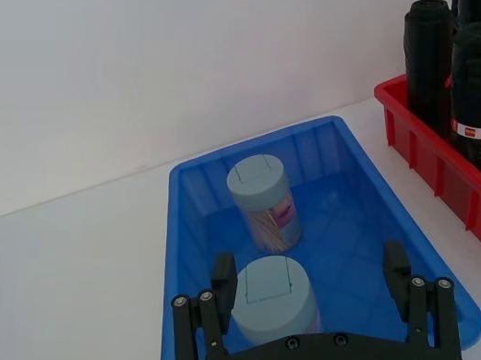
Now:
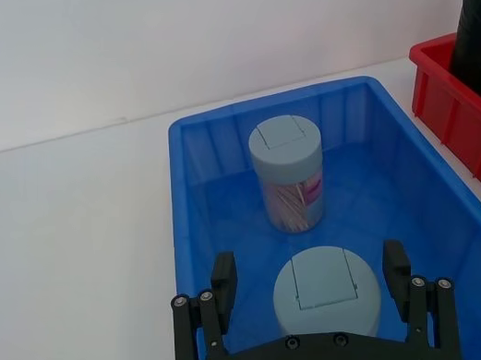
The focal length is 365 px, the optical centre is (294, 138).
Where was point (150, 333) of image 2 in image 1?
[156, 342]
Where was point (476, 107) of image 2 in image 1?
[422, 135]
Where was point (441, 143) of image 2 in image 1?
[410, 167]
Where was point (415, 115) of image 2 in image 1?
[389, 145]
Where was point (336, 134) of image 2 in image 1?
[315, 167]
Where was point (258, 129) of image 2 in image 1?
[235, 168]
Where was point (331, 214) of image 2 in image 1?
[309, 236]
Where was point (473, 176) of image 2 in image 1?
[434, 195]
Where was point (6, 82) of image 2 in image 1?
[49, 145]
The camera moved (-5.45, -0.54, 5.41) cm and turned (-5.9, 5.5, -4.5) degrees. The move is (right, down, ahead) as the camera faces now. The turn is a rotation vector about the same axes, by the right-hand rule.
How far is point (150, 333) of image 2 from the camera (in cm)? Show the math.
Same point in image 1: (156, 342)
Lens distortion: small
Without the rotation = (156, 342) rotated by (5.9, -5.5, 4.5) degrees = (108, 290)
Disparity in y = 290 - 333 = -43 px
Pixels from centre = 290 - 138 = 152 px
Depth = (focal length * move down - pixels from centre * move ahead) / disparity = (365 * (-0.54) - 152 * 5.41) / (-43) = (-197.1 - 822.32) / (-43) = -1019.42 / (-43) = 23.7 cm
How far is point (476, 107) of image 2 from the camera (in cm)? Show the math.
Same point in image 1: (422, 135)
Lens distortion: small
Without the rotation = (422, 135) rotated by (5.9, -5.5, 4.5) degrees = (386, 106)
Disparity in x = 386 - 476 = -90 px
Pixels from centre = 386 - 294 = 92 px
Depth = (focal length * move right - pixels from centre * move ahead) / disparity = (365 * (-5.45) - 92 * 5.41) / (-90) = (-1989.25 - 497.72) / (-90) = -2486.97 / (-90) = 27.6 cm
